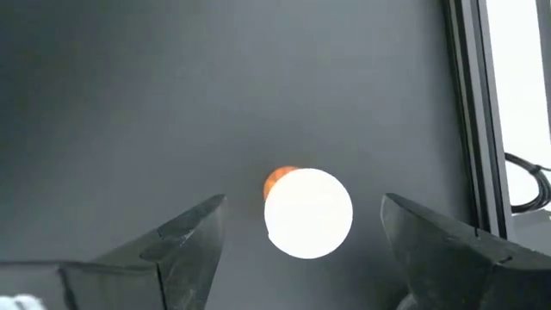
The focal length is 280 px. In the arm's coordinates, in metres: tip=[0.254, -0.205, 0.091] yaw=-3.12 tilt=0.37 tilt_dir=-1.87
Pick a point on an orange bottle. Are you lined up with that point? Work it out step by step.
Orange bottle: pixel (307, 212)
Where the gripper would land: (291, 193)
Gap right in the image ≈ 0.009 m
Gap up in the image ≈ -0.010 m
Image right, in the arm's axes = (cos(yaw), sin(yaw)) = (cos(-3.12), sin(-3.12)) = (-1.000, -0.022)
Image up, in the arm's axes = (-sin(yaw), cos(yaw)) = (0.022, -1.000)
Move = gap right × image right + gap up × image up = 0.009 × (-1.000, -0.022) + (-0.010) × (0.022, -1.000) = (-0.009, 0.010) m
Goal = tip + move = (0.254, -0.205) + (-0.009, 0.010) = (0.245, -0.195) m
Length of the move = √((-0.009)² + 0.010²) = 0.013 m
Lined up (within 0.02 m)? 0.013 < 0.02, so yes
